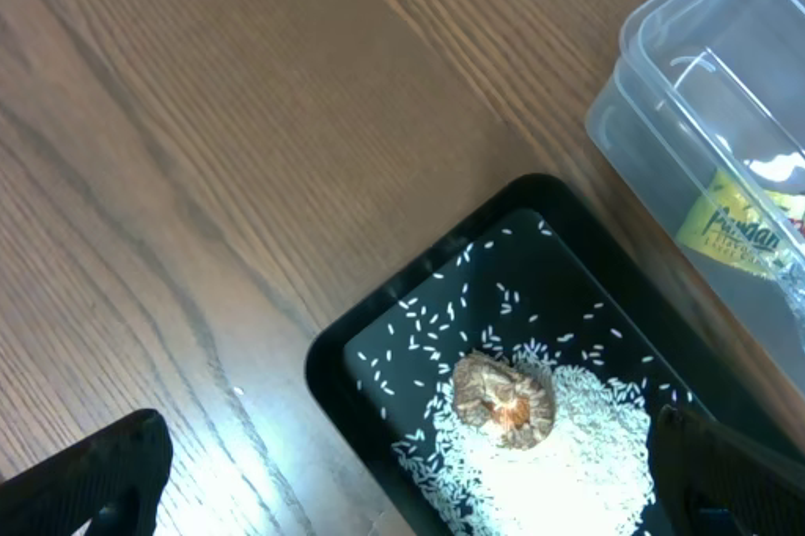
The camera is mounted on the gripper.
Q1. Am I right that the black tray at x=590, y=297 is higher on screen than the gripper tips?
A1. Yes.

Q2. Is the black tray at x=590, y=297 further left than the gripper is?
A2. No.

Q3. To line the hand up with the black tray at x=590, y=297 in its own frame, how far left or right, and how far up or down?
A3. 11 centimetres to the right / 10 centimetres down.

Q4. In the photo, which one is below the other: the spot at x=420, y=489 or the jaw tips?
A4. The spot at x=420, y=489.

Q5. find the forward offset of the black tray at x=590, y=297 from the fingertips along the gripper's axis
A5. ~21 centimetres.

